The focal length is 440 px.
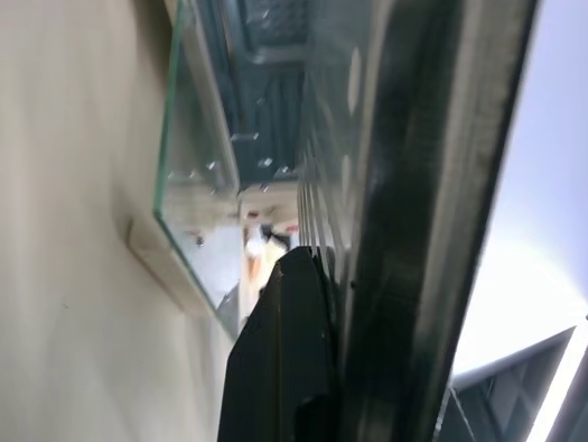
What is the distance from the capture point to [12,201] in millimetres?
115

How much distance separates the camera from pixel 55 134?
0.437 feet

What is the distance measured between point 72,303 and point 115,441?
63 mm

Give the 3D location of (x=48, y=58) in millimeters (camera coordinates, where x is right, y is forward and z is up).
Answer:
(-74, 131, 49)

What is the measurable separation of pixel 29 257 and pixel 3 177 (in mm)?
23

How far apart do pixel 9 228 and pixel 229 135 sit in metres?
0.276

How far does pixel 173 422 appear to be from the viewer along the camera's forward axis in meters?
0.226

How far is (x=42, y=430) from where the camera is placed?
12.2cm

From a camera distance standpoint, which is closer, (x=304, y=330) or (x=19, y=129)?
(x=304, y=330)

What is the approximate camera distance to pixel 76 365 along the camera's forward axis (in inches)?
5.52

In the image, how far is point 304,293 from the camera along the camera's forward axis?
70mm

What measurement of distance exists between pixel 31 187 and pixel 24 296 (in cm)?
3.1

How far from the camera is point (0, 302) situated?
4.28 inches

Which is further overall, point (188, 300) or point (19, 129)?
point (188, 300)

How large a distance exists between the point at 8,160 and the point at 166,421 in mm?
156

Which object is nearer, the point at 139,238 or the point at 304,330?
the point at 304,330

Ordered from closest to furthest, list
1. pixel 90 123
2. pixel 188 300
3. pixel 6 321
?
pixel 6 321 < pixel 90 123 < pixel 188 300

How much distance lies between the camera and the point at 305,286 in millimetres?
72

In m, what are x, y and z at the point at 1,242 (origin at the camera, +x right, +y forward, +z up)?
(-0.075, 0.110, -0.006)

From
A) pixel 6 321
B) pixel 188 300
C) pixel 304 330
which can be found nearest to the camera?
pixel 304 330

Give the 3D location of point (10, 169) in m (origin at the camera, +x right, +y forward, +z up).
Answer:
(-0.075, 0.114, 0.014)

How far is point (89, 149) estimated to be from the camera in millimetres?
153
